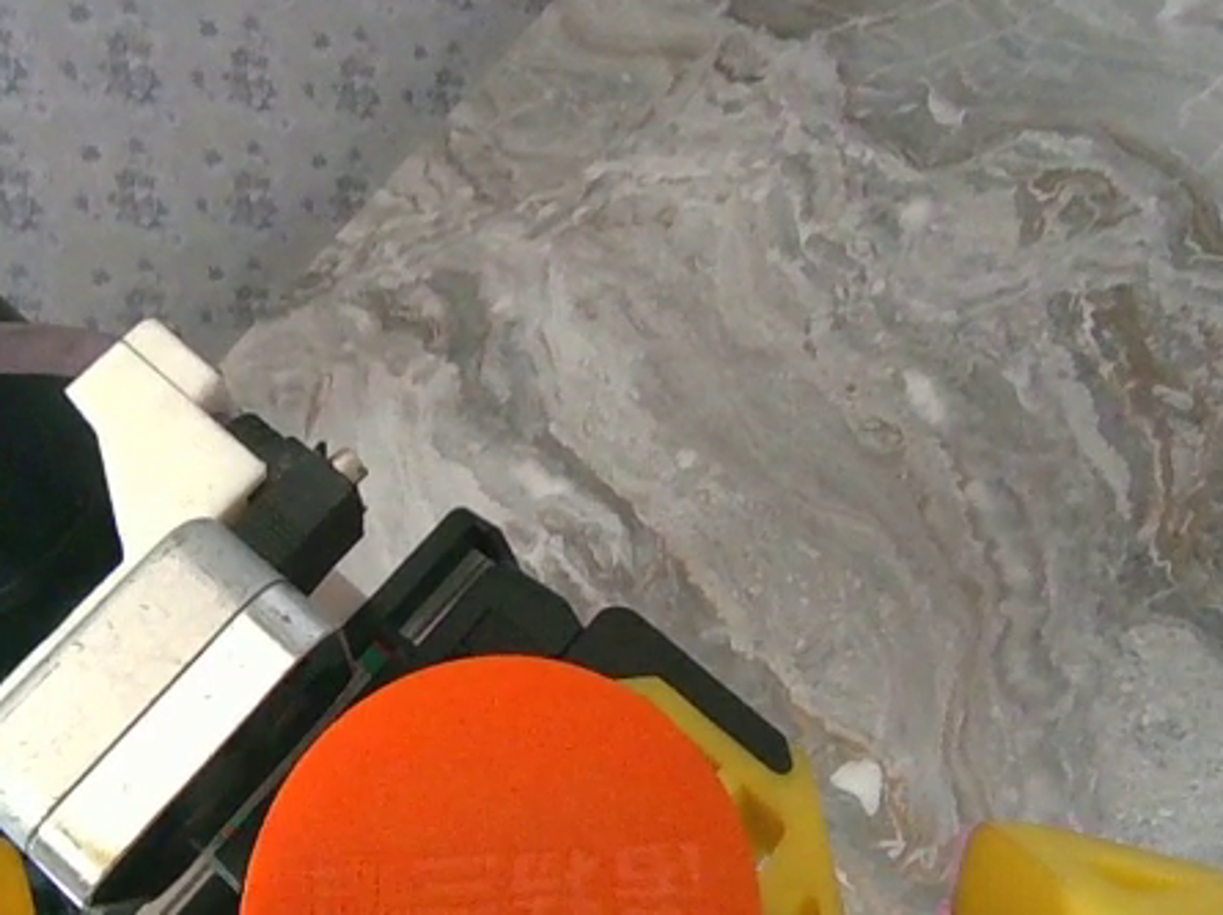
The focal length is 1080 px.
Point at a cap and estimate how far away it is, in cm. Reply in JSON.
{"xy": [507, 894], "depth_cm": 9.9}
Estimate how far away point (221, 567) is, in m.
0.125
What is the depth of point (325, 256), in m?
0.770
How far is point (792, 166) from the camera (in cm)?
59.9
